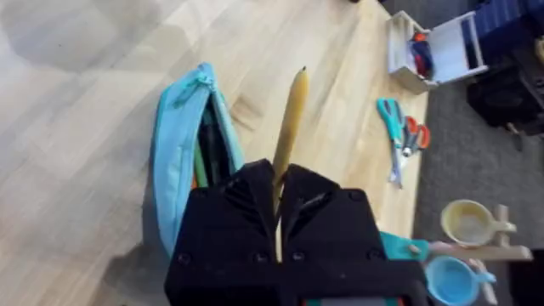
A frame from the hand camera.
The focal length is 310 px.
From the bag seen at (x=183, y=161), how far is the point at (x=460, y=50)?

Around 28.5 inches, point to point.

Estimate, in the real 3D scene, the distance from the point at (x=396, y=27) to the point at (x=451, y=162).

The distance is about 84.5 inches.

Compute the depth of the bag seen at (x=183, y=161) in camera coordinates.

Around 11.0 inches.

